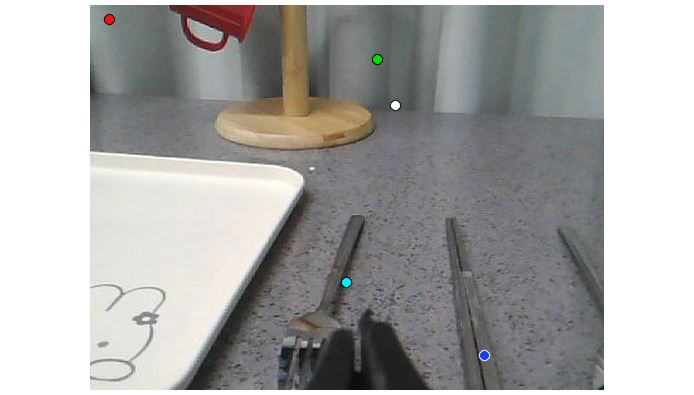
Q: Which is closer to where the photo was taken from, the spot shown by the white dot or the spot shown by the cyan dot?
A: the spot shown by the cyan dot
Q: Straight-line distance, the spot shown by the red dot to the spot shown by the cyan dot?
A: 49.5 cm
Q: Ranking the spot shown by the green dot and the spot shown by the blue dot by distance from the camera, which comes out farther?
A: the spot shown by the green dot
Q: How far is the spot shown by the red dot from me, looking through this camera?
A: 67.9 cm
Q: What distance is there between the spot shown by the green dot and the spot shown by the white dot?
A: 5.4 cm
